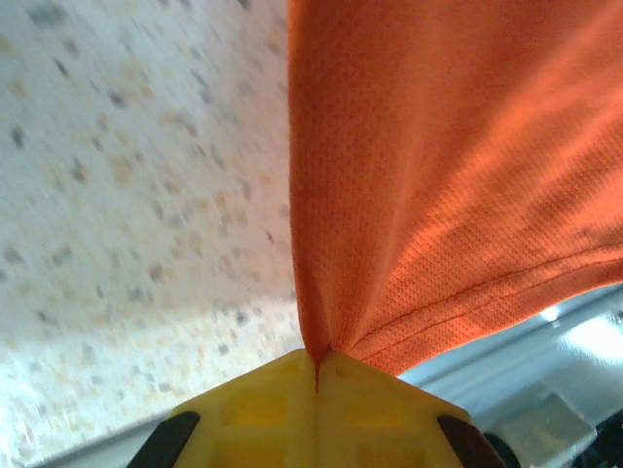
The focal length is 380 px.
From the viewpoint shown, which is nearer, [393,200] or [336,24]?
[336,24]

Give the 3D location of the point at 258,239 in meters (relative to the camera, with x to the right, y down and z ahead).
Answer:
(-0.013, 0.001, 0.095)

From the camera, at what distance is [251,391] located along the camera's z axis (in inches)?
2.80

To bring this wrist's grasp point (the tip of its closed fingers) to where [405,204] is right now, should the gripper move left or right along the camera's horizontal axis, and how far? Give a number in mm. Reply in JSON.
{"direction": "right", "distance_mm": 23}

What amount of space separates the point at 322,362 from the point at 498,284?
80mm

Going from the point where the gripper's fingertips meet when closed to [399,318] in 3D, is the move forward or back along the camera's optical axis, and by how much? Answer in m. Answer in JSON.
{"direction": "forward", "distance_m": 0.026}

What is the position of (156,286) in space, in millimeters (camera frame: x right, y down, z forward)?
(-37, 12, 89)

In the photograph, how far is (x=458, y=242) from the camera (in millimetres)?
112

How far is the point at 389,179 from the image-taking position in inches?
3.46

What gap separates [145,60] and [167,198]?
27 mm

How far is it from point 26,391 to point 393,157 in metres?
0.103

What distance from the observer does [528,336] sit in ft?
0.757

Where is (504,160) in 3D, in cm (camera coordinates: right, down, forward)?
(5.3, -2.0, 10.2)

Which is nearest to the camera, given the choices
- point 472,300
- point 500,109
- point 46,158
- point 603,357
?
point 46,158

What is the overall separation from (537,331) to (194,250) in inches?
9.08

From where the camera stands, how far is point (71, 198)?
0.070 meters

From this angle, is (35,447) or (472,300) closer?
(35,447)

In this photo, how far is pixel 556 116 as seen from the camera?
0.100 meters

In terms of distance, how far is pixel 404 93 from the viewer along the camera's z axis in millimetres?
78

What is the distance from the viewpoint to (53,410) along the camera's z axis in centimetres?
9.8

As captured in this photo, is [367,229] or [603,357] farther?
[603,357]

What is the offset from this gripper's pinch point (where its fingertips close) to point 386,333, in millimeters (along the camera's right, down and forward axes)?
(22, -3, 25)

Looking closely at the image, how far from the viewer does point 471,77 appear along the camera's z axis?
3.32 inches

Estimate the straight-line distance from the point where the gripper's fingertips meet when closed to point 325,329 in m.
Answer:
0.011

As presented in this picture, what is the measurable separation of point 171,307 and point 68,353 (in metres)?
0.025

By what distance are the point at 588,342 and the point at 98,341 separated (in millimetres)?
355

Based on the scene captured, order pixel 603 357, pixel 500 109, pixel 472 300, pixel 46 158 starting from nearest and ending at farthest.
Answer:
1. pixel 46 158
2. pixel 500 109
3. pixel 472 300
4. pixel 603 357
